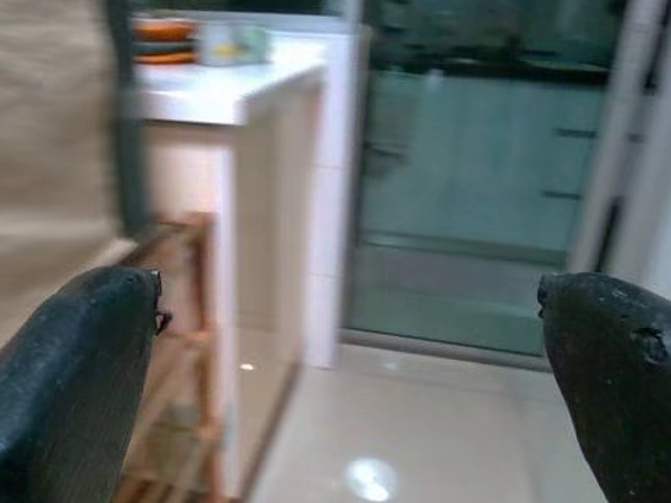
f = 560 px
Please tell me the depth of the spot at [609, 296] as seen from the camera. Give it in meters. 0.086 metres
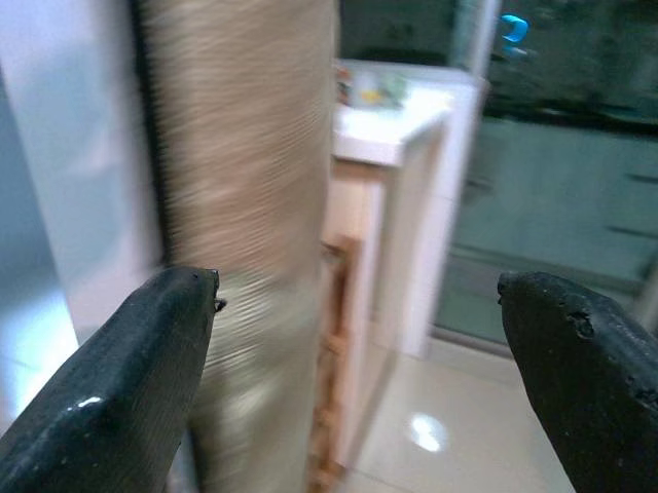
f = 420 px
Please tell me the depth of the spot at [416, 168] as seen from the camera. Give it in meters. 1.060 metres
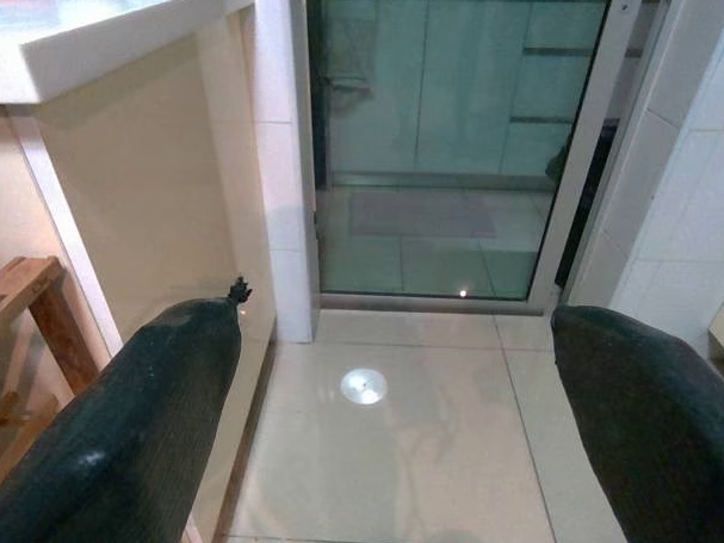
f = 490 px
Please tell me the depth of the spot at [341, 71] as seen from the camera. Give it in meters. 0.978 metres
